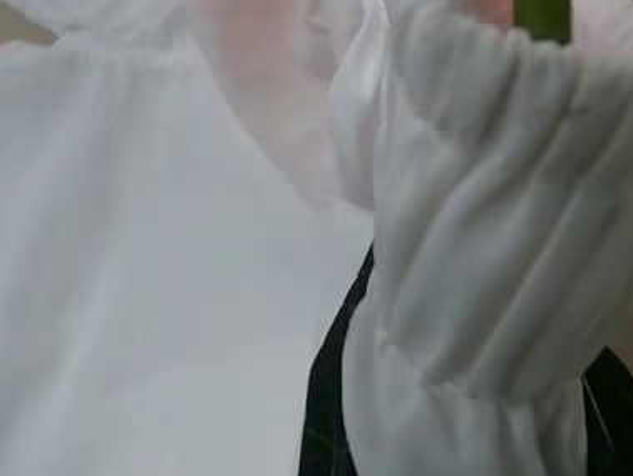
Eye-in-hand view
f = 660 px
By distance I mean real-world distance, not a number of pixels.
The segment joining point (330, 376) and point (464, 146) has a length of 34 mm.
The z-distance from the camera to point (330, 376) is 77 mm.
Point (82, 408) sits 233 mm from the camera.
Point (82, 408) and point (519, 114) sit about 198 mm from each other.
The distance between the lens and point (81, 0) is 277 mm.
